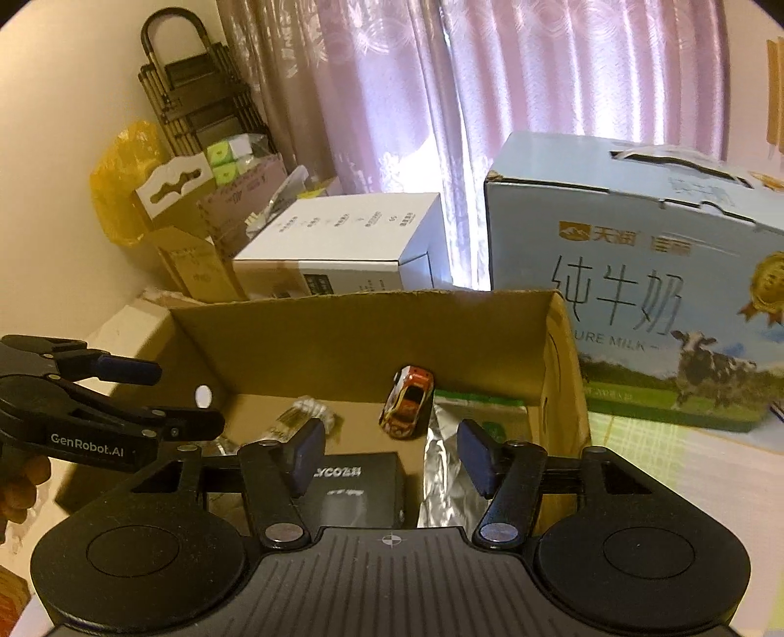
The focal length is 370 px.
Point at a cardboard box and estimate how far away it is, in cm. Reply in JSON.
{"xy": [355, 242], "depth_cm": 30.2}
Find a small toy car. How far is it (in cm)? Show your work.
Pixel: (412, 390)
Edges: (389, 396), (420, 408)
Apparent span = √((420 − 389)² + (408 − 396)²) = 33 px
True span ≈ 2.7 cm
Depth = focal length × true span ÷ apparent span = 370 × 2.7 ÷ 33 = 30.3 cm
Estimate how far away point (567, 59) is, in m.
0.724
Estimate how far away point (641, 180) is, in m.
0.160
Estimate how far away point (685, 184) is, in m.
0.151
